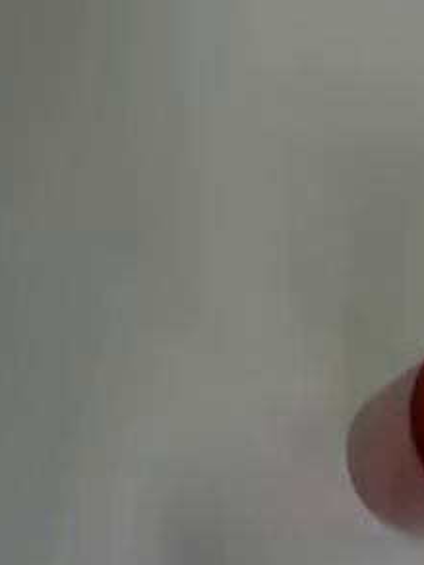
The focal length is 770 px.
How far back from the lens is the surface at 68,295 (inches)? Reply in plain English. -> The distance from the camera to the surface at 68,295 is 13.9 in.
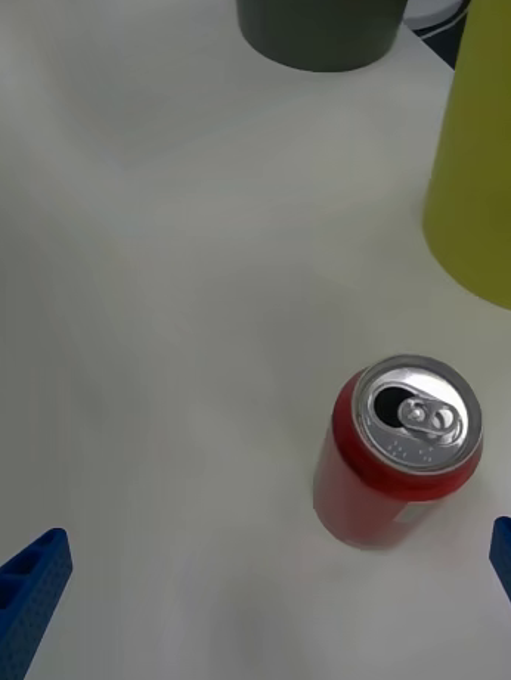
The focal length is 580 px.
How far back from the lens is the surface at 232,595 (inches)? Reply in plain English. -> The distance from the camera to the surface at 232,595 is 12.0 in.
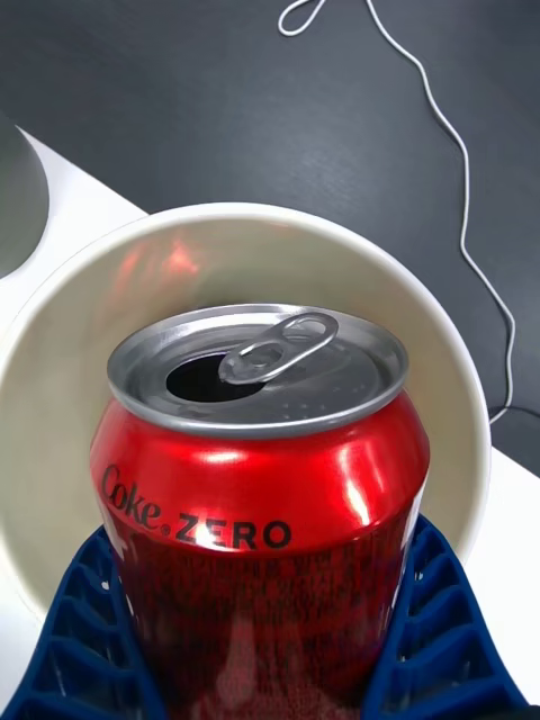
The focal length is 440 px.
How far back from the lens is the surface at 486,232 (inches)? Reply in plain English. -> The distance from the camera to the surface at 486,232 is 43.1 in.
